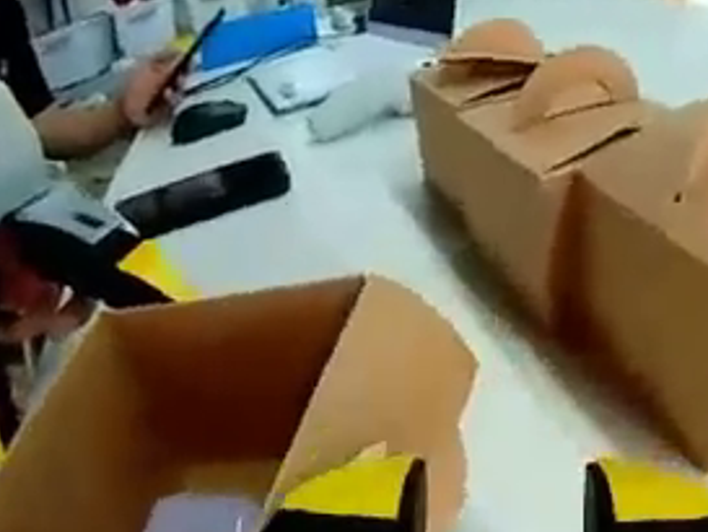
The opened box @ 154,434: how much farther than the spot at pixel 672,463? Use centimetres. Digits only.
3.4
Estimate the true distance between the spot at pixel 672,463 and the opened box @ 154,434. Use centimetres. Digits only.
19.1
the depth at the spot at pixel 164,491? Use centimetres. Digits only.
19.6
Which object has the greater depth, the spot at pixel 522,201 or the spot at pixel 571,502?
spot at pixel 522,201
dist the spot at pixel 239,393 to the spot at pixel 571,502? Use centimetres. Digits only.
12.1
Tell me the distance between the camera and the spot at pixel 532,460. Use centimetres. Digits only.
18.4
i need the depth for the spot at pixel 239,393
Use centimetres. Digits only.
19.1
